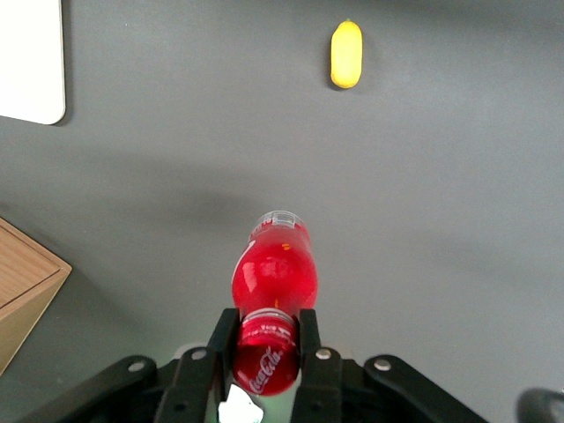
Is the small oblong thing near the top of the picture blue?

No, it is yellow.

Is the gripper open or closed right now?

It is partly open, with its fingers on either side of a bottle.

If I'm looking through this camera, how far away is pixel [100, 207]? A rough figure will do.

23 inches.

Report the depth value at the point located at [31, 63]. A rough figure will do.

20 inches.

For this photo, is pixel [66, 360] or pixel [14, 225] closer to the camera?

Pixel [14, 225].

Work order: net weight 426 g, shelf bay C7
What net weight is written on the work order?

The net weight is 426 g.

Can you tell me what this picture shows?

A red Coca-Cola bottle sits between black gripper fingers over a grey surface, with a small yellow oblong object, a white rounded-corner item and part of a wooden object around it.

